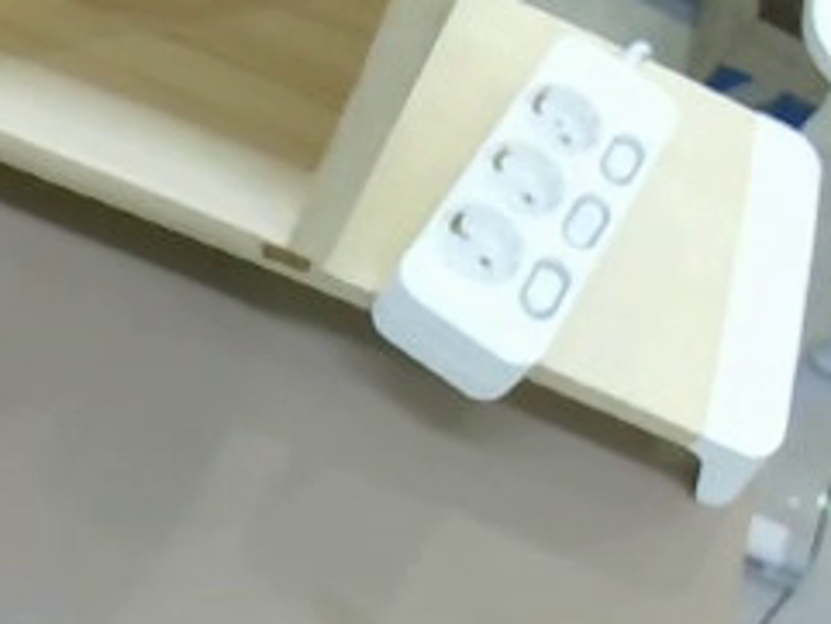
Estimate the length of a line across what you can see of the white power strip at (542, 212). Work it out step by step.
Real size ~ 6.9 cm
Edge pixels: (469, 163), (604, 253)
Size in the image = sqrt((604 - 469)**2 + (253 - 163)**2) = 162 px
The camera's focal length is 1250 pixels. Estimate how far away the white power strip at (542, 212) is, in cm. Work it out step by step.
Distance from the camera = focal length * real size / size in the image = 1250 * 6.9 / 162 = 53.2 cm
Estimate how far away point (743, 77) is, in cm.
179.7
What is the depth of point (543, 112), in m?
0.541
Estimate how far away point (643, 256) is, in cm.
56.7
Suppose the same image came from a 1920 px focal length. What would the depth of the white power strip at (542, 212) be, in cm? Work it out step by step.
Distance from the camera = focal length * real size / size in the image = 1920 * 6.9 / 162 = 81.8 cm
